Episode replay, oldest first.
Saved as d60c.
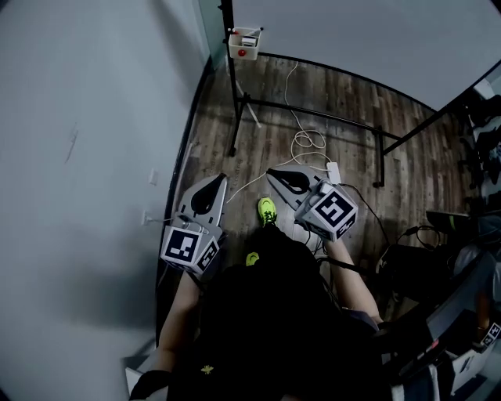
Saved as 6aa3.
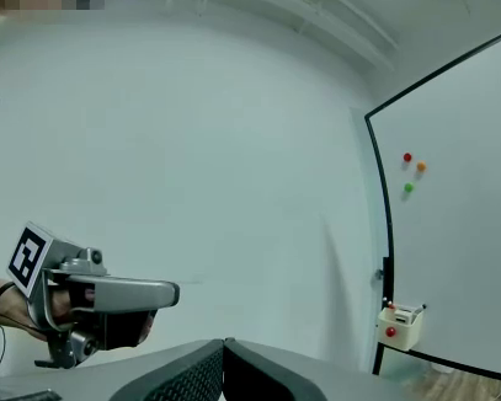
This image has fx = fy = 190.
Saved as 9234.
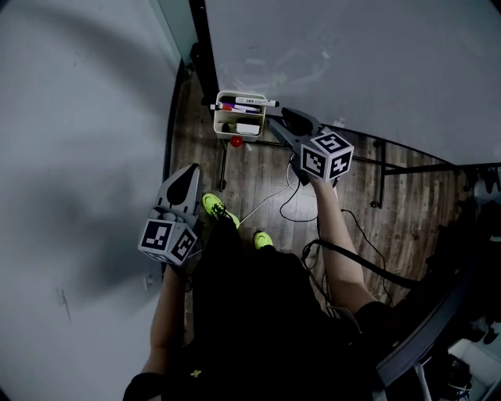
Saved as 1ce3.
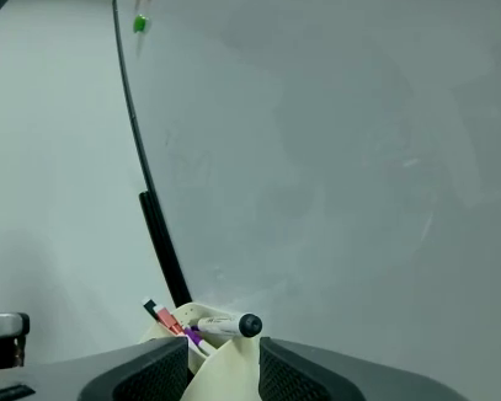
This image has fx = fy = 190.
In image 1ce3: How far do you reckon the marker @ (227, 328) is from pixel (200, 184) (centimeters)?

12.3

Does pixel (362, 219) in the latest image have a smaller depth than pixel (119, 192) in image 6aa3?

yes

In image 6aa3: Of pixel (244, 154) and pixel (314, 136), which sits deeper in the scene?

pixel (314, 136)

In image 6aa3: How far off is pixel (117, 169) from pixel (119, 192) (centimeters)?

11.2

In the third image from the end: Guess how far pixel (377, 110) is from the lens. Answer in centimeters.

70.4

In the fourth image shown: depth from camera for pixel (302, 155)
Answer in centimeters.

10.0

